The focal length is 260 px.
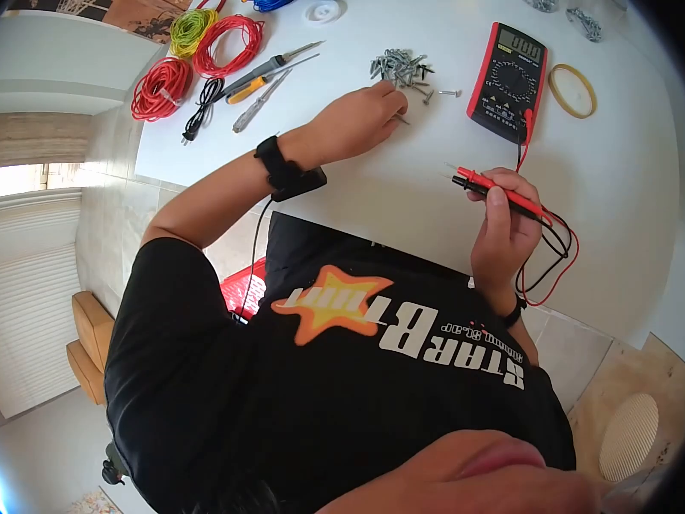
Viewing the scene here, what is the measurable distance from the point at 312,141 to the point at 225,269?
1.327 meters

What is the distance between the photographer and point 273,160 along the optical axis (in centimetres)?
25.5

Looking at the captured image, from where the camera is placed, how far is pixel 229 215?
11.08 inches

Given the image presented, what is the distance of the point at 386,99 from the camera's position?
25.4 cm

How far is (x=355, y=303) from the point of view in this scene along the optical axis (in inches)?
8.68

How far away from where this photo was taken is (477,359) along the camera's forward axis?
0.188m

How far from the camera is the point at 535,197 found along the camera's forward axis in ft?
0.614

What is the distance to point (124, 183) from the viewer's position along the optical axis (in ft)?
5.846

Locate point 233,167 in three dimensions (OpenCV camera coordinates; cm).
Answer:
(-11.8, -9.9, 26.1)

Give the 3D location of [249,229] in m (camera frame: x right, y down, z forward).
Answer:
(-0.451, -0.138, 1.228)

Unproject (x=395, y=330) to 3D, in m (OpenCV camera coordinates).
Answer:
(0.044, 0.059, 0.206)

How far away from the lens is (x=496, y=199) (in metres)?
0.197

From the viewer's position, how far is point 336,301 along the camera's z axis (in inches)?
8.71

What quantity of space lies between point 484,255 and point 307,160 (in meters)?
0.200

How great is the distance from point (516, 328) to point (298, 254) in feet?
1.290
